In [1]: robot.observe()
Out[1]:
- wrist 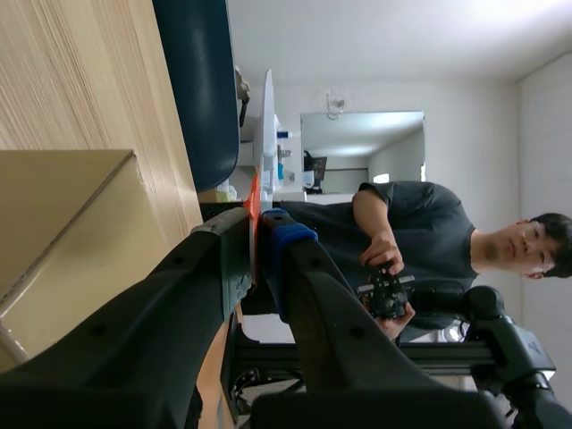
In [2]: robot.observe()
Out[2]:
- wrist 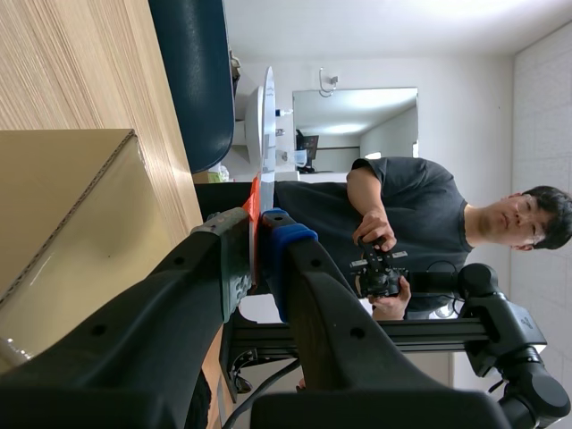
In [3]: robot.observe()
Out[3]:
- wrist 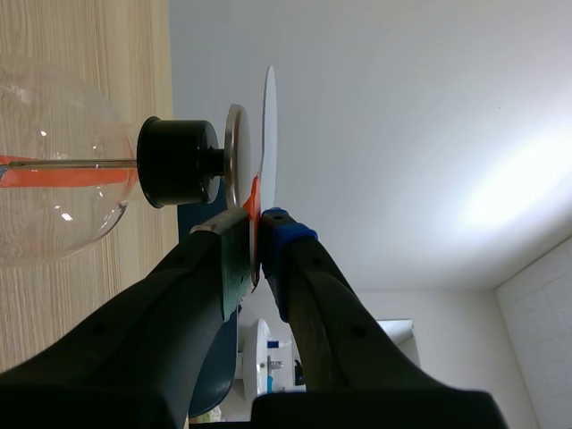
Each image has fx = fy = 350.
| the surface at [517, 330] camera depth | 2.40 meters |
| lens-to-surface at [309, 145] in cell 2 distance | 2.71 meters |
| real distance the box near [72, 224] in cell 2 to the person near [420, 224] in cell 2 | 1.14 meters |
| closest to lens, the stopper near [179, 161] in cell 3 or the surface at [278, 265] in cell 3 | The surface at [278, 265] in cell 3 |
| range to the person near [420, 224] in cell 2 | 1.14 meters |
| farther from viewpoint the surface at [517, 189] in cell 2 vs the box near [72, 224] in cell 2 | The surface at [517, 189] in cell 2 |
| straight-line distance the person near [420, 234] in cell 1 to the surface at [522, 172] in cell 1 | 1.83 meters |
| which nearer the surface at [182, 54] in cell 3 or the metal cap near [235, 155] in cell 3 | The metal cap near [235, 155] in cell 3 |
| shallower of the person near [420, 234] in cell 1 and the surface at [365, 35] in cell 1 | The person near [420, 234] in cell 1 |
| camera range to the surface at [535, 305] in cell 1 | 2.37 meters |
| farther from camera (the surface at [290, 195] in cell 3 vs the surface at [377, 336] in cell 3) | The surface at [290, 195] in cell 3 |
